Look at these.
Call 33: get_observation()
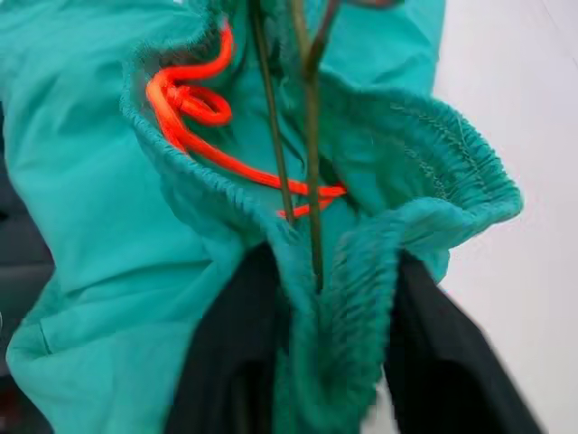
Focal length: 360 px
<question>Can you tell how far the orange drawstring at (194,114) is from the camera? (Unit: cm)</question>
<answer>Roughly 12.7 cm</answer>
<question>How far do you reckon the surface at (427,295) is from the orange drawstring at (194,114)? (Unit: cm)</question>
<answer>Roughly 10.0 cm</answer>
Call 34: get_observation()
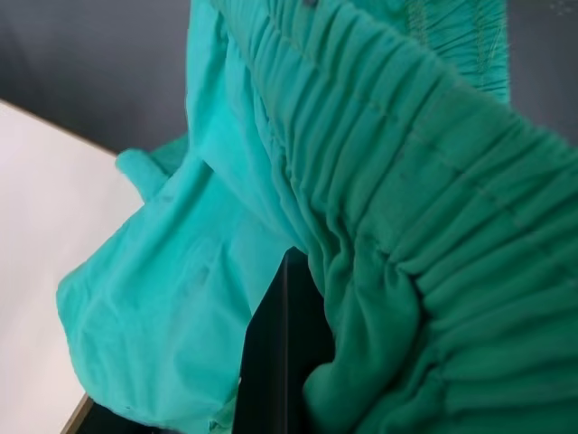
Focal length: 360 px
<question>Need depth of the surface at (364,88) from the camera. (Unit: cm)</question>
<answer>Roughly 6.5 cm</answer>
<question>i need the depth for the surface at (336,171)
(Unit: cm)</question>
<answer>Roughly 6.8 cm</answer>
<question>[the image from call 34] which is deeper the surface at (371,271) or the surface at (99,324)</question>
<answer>The surface at (99,324)</answer>
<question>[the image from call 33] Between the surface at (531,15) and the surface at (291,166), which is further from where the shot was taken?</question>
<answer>The surface at (531,15)</answer>
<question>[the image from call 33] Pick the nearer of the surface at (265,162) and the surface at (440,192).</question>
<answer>The surface at (440,192)</answer>
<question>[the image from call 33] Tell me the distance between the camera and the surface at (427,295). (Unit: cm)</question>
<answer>Roughly 6.4 cm</answer>
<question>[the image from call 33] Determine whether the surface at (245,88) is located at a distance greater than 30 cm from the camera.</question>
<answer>No</answer>
